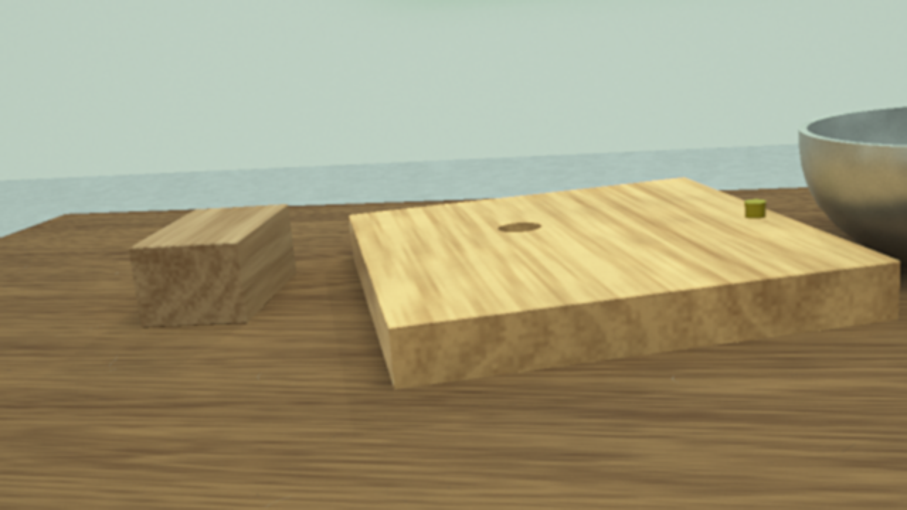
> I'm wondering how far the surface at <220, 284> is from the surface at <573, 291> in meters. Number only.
0.16
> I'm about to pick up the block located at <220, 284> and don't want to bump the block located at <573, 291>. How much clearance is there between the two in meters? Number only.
0.03
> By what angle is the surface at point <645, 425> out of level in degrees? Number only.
0
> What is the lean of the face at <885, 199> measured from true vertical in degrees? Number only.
15
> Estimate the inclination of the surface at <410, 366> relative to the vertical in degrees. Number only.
0
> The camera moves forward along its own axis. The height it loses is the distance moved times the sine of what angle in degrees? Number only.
14
